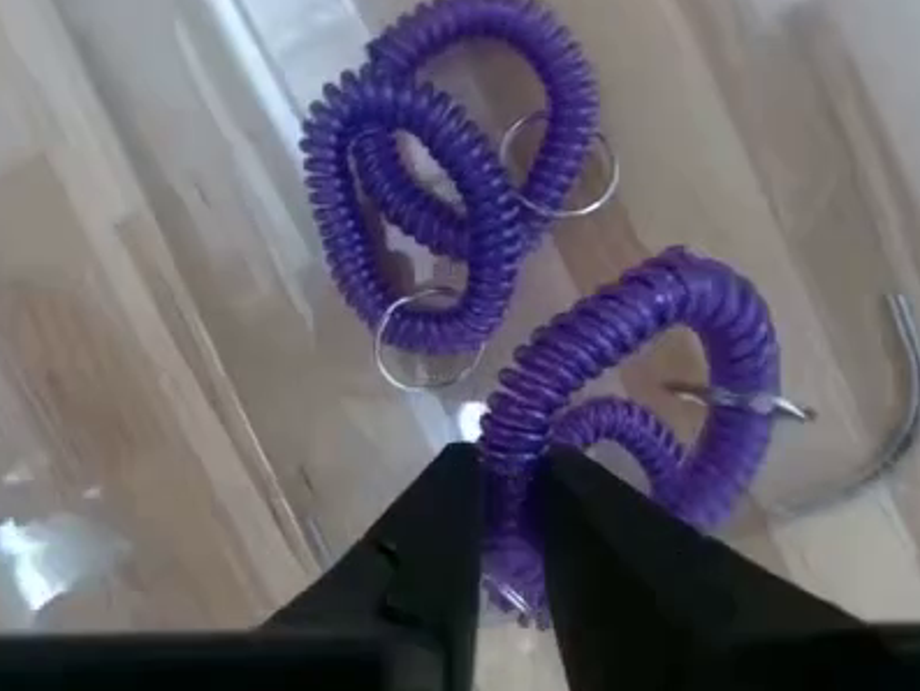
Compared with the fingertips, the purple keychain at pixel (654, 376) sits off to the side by 3.5 centimeters right.
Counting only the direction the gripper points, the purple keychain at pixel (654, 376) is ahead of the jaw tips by 5.1 centimeters.
